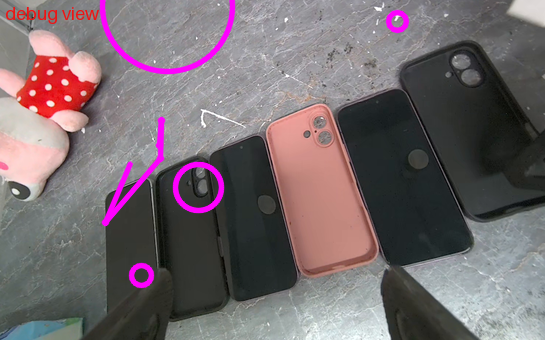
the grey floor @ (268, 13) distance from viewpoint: 317 mm
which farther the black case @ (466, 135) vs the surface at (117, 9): the surface at (117, 9)
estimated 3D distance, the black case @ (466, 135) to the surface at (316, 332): 214 mm
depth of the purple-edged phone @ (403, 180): 230 mm
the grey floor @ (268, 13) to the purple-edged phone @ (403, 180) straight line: 259 mm
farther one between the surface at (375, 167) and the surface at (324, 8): the surface at (324, 8)
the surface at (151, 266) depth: 284 mm
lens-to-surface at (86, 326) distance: 298 mm
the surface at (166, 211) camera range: 294 mm
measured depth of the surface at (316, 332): 228 mm
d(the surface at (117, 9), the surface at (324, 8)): 370 mm
